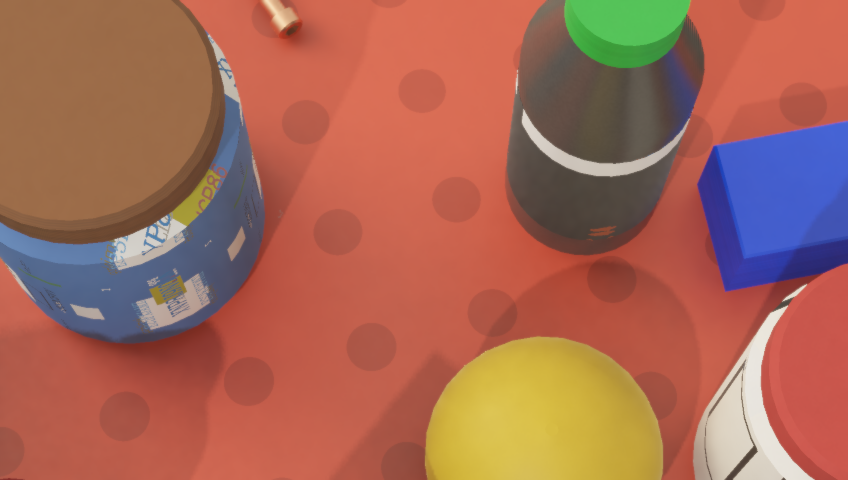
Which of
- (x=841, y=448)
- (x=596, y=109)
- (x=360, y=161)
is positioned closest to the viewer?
(x=841, y=448)

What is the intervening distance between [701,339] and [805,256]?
0.042m

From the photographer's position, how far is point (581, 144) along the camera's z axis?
0.460 metres

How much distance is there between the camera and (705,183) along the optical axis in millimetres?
539

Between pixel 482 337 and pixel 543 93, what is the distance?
0.106 m

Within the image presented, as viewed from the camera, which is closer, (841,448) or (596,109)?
(841,448)

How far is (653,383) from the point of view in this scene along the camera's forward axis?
0.531 metres

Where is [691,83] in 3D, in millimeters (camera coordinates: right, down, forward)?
(70, -41, 455)

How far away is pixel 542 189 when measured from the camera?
1.655ft

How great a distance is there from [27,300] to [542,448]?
0.583 feet

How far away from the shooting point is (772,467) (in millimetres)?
430

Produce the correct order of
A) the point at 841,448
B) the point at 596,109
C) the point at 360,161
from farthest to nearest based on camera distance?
the point at 360,161 → the point at 596,109 → the point at 841,448

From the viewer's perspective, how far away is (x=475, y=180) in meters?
0.552

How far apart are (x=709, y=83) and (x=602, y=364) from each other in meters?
0.128

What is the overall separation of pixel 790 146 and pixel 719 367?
2.78 inches

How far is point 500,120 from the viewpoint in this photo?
0.558 m

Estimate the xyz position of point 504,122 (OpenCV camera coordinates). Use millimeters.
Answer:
(26, -38, 558)

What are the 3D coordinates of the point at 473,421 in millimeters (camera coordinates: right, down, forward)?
(13, 49, 466)

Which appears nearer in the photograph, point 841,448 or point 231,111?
point 841,448

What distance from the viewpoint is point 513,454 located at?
45.8 centimetres

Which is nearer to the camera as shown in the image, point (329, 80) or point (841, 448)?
point (841, 448)

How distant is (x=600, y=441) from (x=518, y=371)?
0.029 m

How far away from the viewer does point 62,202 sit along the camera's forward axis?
0.439 m
